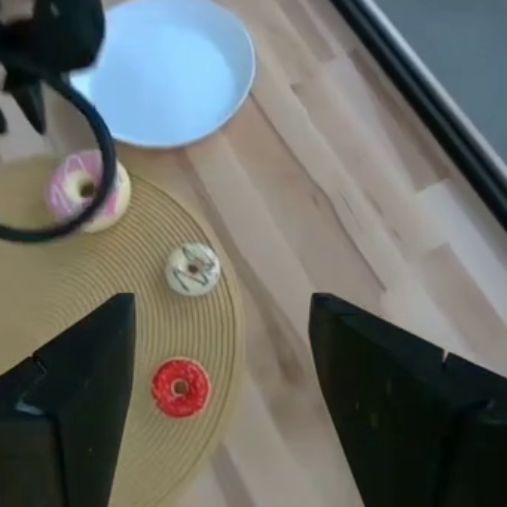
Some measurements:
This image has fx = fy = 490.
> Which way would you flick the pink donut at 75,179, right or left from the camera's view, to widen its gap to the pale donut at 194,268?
Left.
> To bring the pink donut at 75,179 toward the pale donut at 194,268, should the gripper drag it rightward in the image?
Yes.
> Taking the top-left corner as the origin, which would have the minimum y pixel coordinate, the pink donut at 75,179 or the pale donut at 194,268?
The pink donut.
